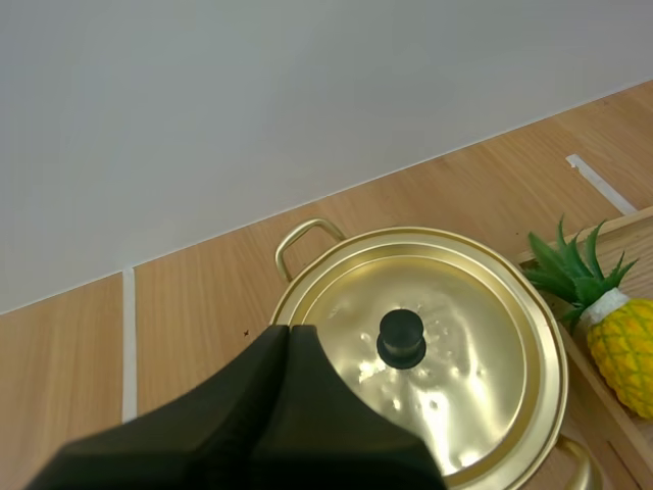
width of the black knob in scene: 1.1 inches
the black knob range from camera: 8.6 inches
